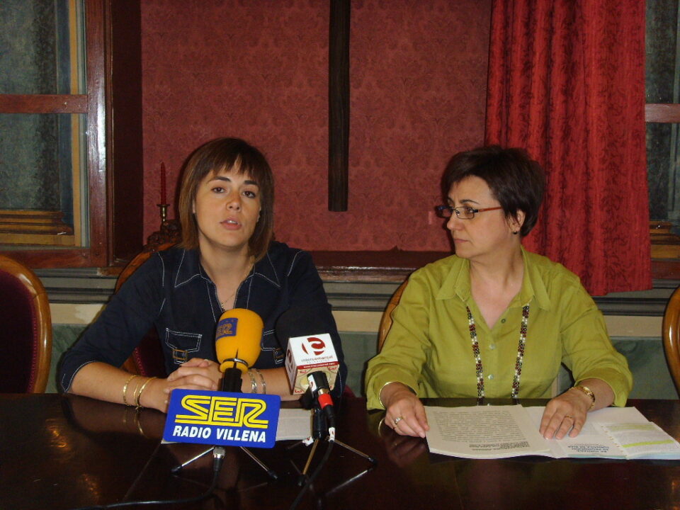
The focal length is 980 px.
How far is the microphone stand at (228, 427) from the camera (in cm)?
158.4
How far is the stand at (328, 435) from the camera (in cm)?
157.3
